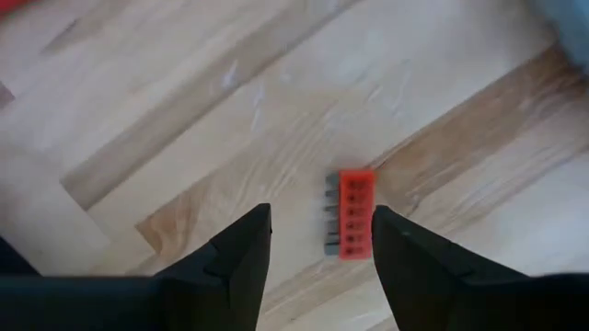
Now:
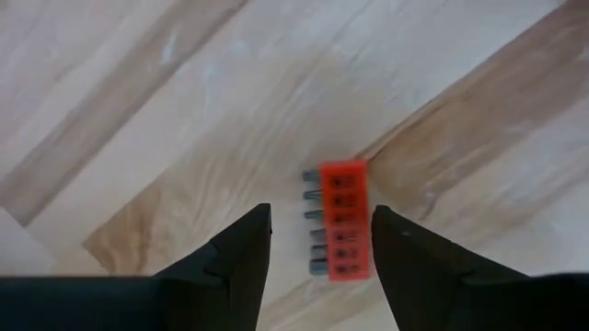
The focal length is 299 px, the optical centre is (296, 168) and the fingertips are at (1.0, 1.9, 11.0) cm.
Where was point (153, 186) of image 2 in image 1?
[203, 181]
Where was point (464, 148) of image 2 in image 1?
[441, 164]
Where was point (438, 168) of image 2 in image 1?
[423, 178]
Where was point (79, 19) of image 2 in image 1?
[159, 49]
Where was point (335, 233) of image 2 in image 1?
[347, 223]
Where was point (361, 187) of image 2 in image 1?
[369, 189]
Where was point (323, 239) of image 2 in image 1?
[337, 228]
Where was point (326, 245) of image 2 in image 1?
[339, 232]
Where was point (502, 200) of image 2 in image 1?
[466, 203]
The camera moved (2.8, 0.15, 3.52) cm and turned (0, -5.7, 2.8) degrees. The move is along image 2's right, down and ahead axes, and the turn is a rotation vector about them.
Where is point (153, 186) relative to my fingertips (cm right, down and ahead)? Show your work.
In image 1: (203, 181)
Lens distortion: small
With the camera's turn undone = (203, 181) rotated by (0, 5.7, -2.8) degrees = (235, 184)
Parallax in x = 235 − 153 = 82 px
Pixels from centre = 235 − 296 = -61 px
Depth = (focal length × move right − pixels from centre × move ahead) ÷ parallax = (299 × 2.8 − (-61) × 3.52) ÷ 82 = (837.2 − (-214.72)) ÷ 82 = 1051.92 ÷ 82 = 12.8 cm
Right of the camera = (x − centre x) × depth ÷ focal length = (153 − 296) × 12.8 ÷ 299 = -6.1 cm
Down from the camera = (y − centre y) × depth ÷ focal length = (186 − 168) × 12.8 ÷ 299 = 0.8 cm
Offset = (right, down, depth) − fingertips = (-6.1, 0.8, 12.8) − (1.0, 1.9, 11.0) = (-7.1, -1.1, 1.8) cm
Between the fingers? no
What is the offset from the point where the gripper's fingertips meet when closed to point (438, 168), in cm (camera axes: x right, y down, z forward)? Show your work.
In image 1: (423, 178)
Lens distortion: small
With the camera's turn undone = (423, 178) rotated by (0, 5.7, -2.8) degrees = (460, 171)
Parallax in x = 460 − 438 = 22 px
Pixels from centre = 460 − 296 = 164 px
Depth = (focal length × move right − pixels from centre × move ahead) ÷ parallax = (299 × 2.8 − 164 × 3.52) ÷ 22 = (837.2 − 577.28) ÷ 22 = 259.92 ÷ 22 = 11.8 cm
Right of the camera = (x − centre x) × depth ÷ focal length = (438 − 296) × 11.8 ÷ 299 = 5.6 cm
Down from the camera = (y − centre y) × depth ÷ focal length = (168 − 168) × 11.8 ÷ 299 = 0.0 cm
Offset = (right, down, depth) − fingertips = (5.6, 0.0, 11.8) − (1.0, 1.9, 11.0) = (4.6, -1.9, 0.8) cm
Between the fingers? maybe
